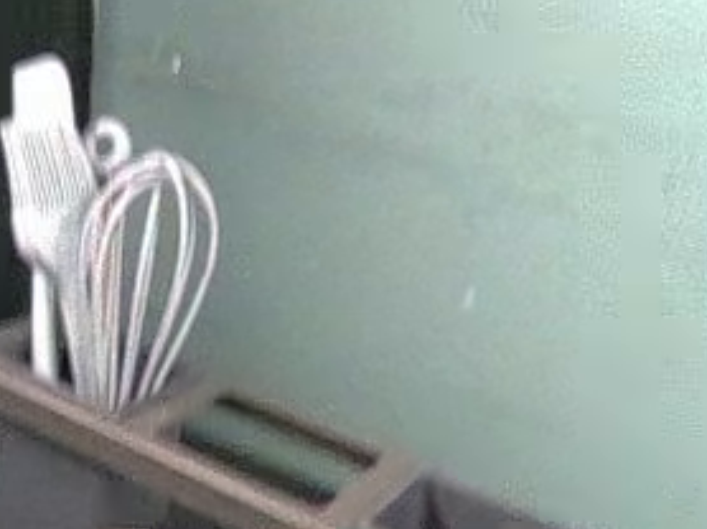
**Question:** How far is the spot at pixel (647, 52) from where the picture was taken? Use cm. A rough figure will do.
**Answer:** 77

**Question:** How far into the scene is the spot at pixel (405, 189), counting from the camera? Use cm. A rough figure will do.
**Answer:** 87

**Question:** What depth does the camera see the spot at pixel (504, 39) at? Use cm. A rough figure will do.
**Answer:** 81

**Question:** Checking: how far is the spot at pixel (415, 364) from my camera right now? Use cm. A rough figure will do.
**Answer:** 91

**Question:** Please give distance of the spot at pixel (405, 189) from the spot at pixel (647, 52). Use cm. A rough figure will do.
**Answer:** 22

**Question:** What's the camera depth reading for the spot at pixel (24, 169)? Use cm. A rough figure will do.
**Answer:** 32

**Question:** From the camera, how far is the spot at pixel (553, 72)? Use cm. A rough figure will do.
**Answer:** 80

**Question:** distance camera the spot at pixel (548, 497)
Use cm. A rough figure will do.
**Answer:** 89

